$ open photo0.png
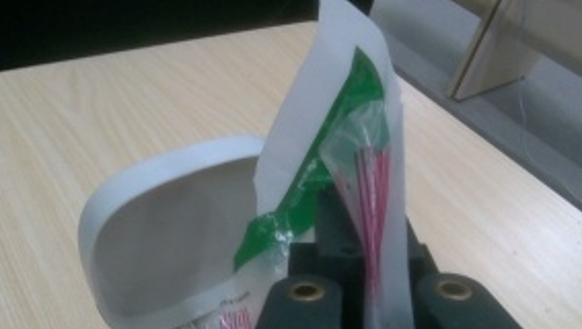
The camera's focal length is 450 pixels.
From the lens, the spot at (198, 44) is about 21 in away.
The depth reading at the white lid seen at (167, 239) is 6 in.
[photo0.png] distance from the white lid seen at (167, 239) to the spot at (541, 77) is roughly 94 in
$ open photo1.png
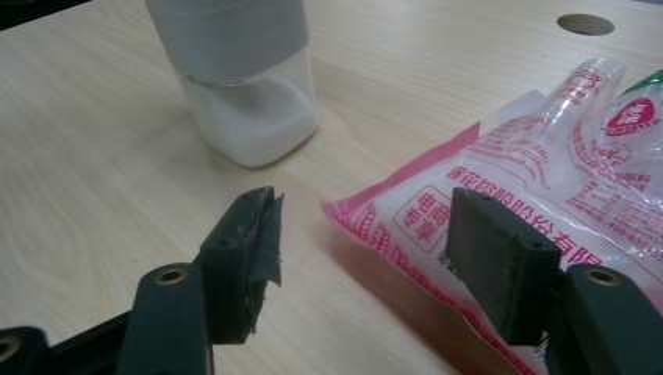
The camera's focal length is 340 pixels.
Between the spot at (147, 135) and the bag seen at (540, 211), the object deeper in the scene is the spot at (147, 135).
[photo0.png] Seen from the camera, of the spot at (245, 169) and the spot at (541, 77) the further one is the spot at (541, 77).
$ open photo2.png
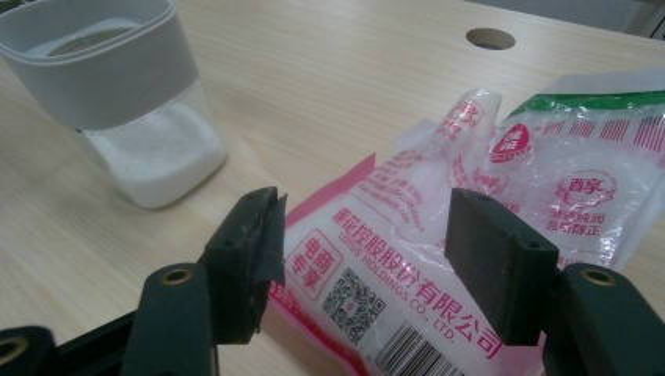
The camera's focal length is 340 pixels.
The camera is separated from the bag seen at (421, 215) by 6 in.
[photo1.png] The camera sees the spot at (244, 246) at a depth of 2 in.
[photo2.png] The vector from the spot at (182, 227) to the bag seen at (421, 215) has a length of 6 in.
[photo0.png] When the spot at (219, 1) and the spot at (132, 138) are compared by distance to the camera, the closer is the spot at (132, 138).
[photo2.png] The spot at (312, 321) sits 6 in from the camera.
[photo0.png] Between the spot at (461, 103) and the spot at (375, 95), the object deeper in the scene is the spot at (461, 103).
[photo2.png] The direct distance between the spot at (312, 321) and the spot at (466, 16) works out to 15 in.
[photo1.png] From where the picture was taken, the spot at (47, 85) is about 13 in away.
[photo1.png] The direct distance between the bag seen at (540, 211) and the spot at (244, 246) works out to 5 in.
